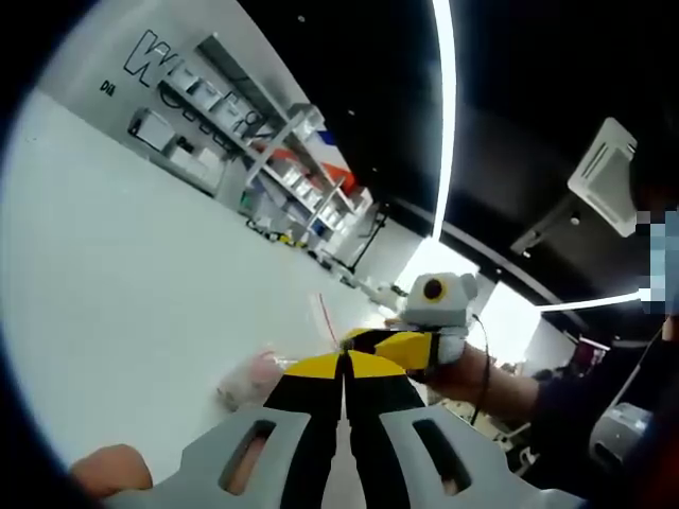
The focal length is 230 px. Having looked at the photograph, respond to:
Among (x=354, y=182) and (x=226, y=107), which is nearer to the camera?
(x=226, y=107)

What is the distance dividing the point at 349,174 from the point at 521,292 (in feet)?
16.662

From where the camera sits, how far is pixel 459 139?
7.832 feet

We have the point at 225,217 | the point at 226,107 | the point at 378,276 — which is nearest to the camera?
the point at 225,217

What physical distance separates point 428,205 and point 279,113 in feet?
11.681

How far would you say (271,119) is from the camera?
2321 millimetres

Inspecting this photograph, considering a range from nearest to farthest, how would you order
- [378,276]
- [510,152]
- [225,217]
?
[225,217]
[510,152]
[378,276]

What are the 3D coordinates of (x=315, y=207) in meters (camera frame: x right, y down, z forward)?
(-0.454, -0.770, 3.561)

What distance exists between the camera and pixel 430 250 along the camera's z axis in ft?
17.697

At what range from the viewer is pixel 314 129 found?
2565 millimetres

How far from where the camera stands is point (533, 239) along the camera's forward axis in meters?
2.957

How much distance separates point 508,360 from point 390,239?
14.462 ft

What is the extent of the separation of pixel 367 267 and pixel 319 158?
9.742 feet

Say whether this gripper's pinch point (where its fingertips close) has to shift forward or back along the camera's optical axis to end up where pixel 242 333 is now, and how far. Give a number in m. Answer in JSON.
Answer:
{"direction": "forward", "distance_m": 0.098}

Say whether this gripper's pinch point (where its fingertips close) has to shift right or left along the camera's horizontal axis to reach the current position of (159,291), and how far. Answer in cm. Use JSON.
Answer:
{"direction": "left", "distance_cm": 18.4}

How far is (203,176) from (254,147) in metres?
0.925

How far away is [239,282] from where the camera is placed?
1.137ft

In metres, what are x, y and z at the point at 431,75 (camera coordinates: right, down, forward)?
(0.933, -1.912, 1.692)

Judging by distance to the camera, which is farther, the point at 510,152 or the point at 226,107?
the point at 510,152

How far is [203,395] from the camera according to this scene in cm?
11.0

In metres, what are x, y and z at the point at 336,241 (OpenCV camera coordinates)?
(-0.152, -0.302, 4.919)

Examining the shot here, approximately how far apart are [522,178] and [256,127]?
355.0 centimetres

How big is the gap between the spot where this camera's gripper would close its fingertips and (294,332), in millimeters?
216

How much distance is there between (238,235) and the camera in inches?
25.94

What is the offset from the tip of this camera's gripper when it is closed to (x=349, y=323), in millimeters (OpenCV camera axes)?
(18, 129, 445)

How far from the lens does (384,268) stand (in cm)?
551.3
